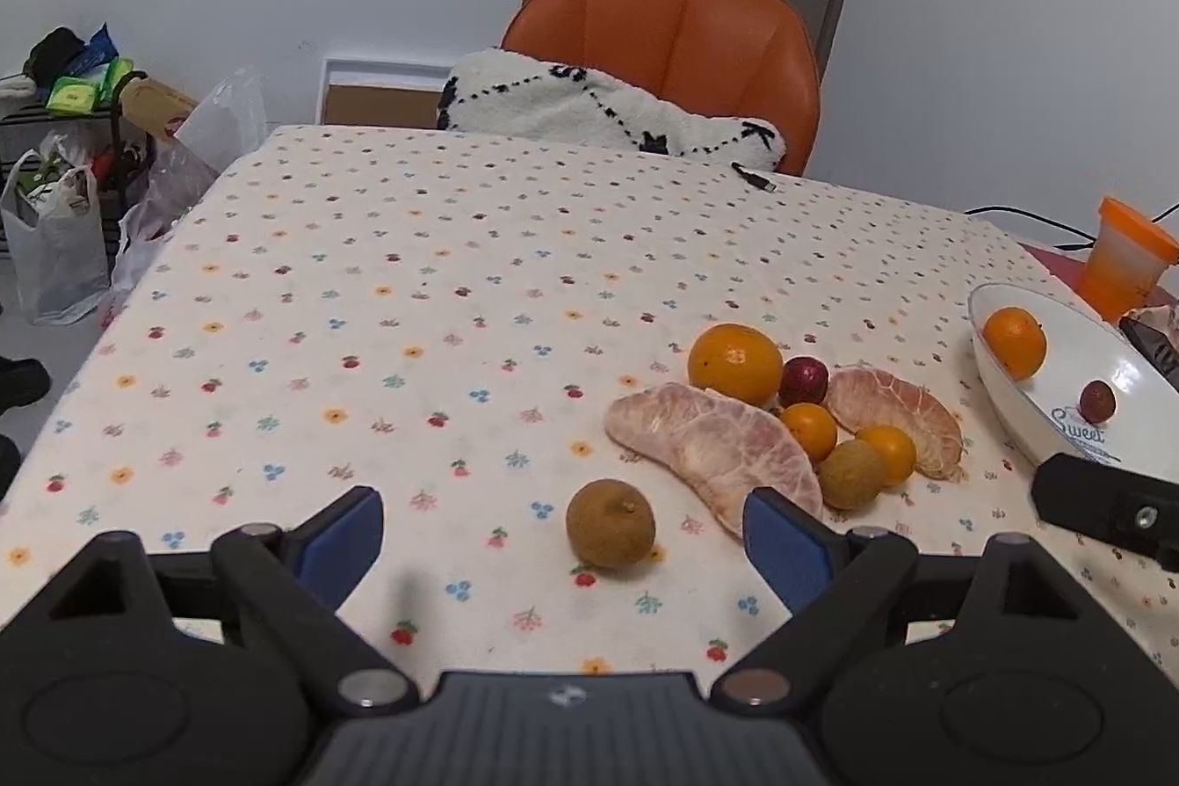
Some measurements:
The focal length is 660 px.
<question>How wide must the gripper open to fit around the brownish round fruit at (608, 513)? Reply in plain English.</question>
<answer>A grasp on the brownish round fruit at (608, 513) requires a jaw opening of about 2.5 cm.</answer>
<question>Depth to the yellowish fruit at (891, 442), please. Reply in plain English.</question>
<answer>From where the picture was taken, the yellowish fruit at (891, 442) is about 23.6 cm away.</answer>
